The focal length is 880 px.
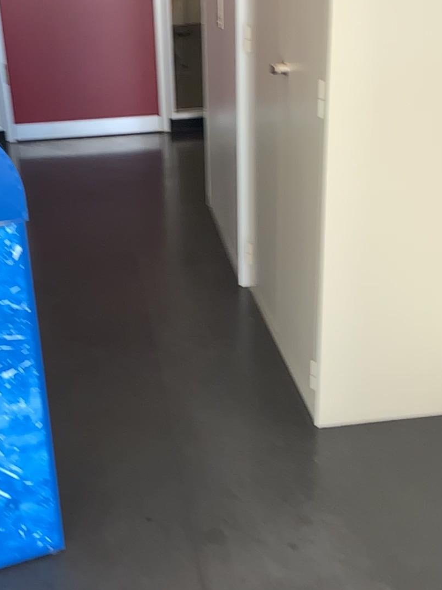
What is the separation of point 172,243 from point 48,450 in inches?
69.9

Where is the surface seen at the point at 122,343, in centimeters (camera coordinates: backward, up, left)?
(-307, -17, 34)

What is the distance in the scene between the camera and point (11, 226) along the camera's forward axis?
1.76m

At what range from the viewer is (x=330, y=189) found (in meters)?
2.29

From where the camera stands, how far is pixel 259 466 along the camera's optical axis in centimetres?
244

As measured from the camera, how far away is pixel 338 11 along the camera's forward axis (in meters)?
2.10

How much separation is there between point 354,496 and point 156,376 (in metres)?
0.84

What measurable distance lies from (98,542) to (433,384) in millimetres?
1081

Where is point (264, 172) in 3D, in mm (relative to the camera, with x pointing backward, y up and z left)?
(-3013, 416, -147)

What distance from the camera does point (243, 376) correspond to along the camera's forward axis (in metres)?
2.87

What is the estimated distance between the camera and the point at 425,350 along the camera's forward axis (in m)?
2.55

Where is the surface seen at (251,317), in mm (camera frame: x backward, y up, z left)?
(-3242, -85, -113)

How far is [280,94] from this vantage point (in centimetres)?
266

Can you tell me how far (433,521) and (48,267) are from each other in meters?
2.06

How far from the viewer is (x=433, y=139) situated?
2280 millimetres

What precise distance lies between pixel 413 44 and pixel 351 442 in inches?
43.4

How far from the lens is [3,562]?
6.79 ft
